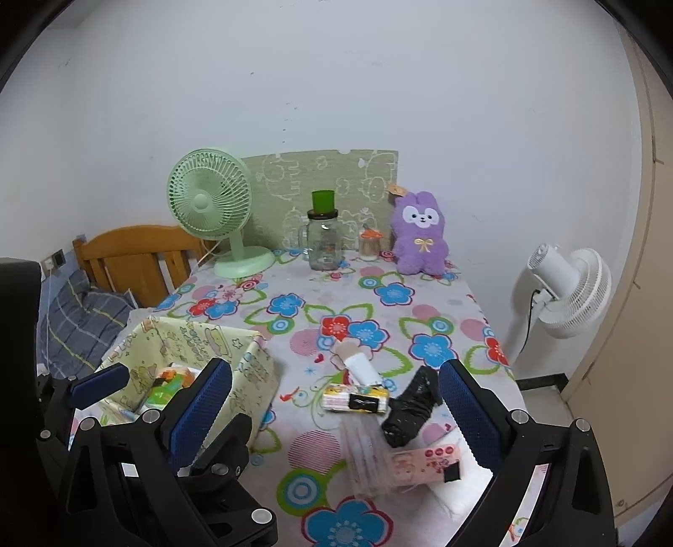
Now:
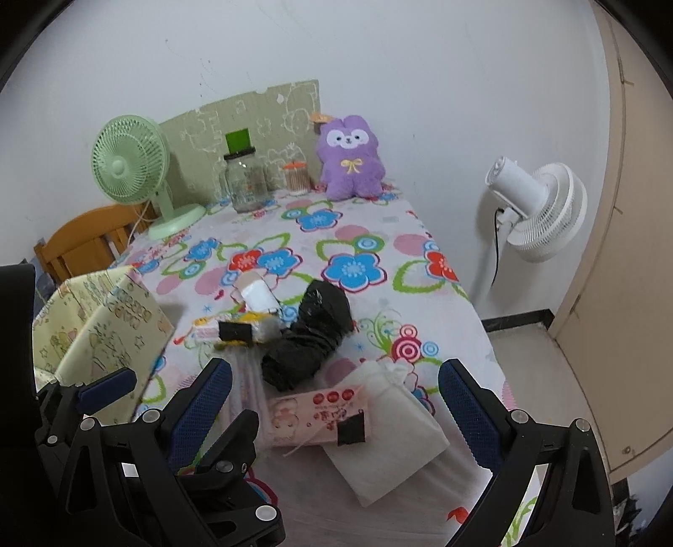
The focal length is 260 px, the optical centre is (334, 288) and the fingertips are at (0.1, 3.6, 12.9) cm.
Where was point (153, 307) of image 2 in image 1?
[270, 369]
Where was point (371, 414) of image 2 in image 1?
[463, 462]
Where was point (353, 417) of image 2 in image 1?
[452, 464]
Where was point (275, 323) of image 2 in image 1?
[388, 396]
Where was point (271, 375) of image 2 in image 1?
[391, 436]
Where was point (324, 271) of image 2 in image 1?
[410, 348]
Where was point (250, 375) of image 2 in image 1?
[373, 435]
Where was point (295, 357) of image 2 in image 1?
[410, 424]
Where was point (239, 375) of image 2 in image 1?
[365, 436]
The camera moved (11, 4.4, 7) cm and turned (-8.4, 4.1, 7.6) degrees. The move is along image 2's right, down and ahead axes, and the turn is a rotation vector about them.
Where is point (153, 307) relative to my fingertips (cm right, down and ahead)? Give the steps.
In image 1: (270, 369)
Lens distortion: too large to triangulate
Depth ≈ 23.4 cm
Right of the camera ≈ -19.9 cm
Down from the camera ≈ 2.1 cm
From the fingertips = (right, down, depth) - fingertips = (-19.9, 2.1, 23.4) - (0.1, 3.6, 12.9) = (-20.0, -1.5, 10.5) cm
Would closing now pinch that exact spot? no
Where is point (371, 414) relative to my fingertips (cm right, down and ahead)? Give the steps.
In image 1: (463, 462)
Lens distortion: too large to triangulate
Depth ≈ 15.4 cm
Right of the camera ≈ 2.4 cm
Down from the camera ≈ 8.3 cm
From the fingertips = (right, down, depth) - fingertips = (2.4, 8.3, 15.4) - (0.1, 3.6, 12.9) = (2.3, 4.7, 2.5) cm
Would closing now pinch that exact spot? no
